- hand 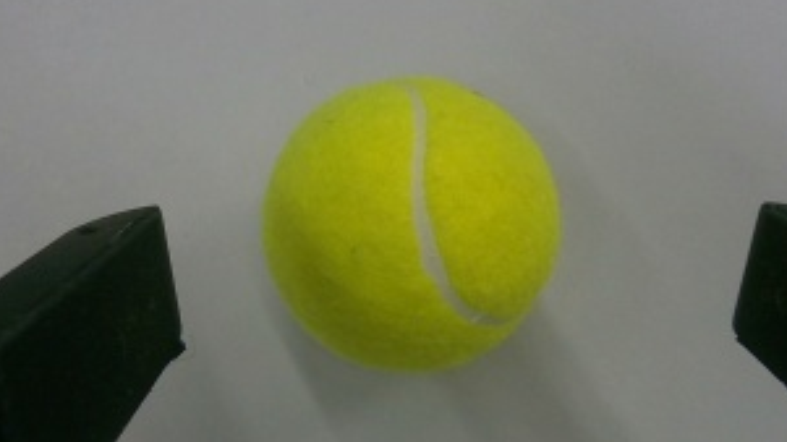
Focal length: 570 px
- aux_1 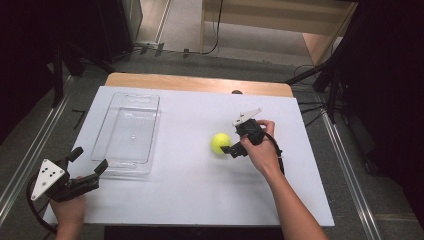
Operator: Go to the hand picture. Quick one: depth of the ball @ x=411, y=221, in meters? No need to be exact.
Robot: 0.10m
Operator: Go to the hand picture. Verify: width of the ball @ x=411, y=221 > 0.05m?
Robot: yes
